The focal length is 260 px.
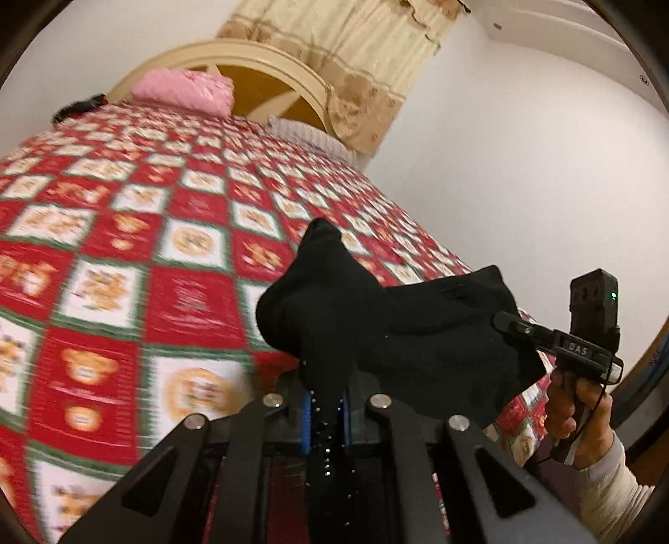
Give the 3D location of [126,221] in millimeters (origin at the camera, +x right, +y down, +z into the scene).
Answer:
(-247, -80, 240)

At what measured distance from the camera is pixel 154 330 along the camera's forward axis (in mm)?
174

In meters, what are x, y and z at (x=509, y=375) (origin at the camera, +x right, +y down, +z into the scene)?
(0.165, 0.081, 0.177)

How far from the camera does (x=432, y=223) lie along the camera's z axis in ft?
6.216

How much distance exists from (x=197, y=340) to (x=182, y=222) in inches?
7.11

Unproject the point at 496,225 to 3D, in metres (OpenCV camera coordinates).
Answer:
(1.140, -0.403, 1.414)

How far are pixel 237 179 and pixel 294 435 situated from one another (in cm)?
52.4

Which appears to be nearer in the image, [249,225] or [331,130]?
[249,225]

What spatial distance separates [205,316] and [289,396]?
0.519ft

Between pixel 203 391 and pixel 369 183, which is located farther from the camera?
pixel 369 183

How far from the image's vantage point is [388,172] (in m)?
2.029

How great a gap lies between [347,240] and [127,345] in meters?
0.412

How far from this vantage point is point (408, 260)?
0.598m

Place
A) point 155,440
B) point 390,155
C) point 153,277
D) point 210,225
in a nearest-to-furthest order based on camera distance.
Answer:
point 155,440, point 153,277, point 210,225, point 390,155

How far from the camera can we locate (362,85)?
1439mm

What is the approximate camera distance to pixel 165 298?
0.202m

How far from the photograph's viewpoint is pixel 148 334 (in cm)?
16.8

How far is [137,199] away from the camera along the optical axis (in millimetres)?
276

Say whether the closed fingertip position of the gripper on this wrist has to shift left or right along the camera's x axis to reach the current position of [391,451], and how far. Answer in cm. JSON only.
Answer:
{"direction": "right", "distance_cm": 1.9}

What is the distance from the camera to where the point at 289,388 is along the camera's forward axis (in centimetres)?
9.3

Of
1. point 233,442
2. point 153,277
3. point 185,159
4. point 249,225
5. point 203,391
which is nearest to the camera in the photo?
point 233,442

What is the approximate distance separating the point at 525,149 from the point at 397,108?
3.384ft

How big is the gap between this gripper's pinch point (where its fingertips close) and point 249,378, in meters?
0.094

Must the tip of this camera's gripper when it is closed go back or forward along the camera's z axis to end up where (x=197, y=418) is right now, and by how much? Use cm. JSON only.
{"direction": "back", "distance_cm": 6.3}

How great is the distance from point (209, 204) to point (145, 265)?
0.561 feet

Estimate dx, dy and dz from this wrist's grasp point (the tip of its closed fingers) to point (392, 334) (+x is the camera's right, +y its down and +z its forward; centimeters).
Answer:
(4.2, -0.4, 2.7)

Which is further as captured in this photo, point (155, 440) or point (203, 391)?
point (203, 391)
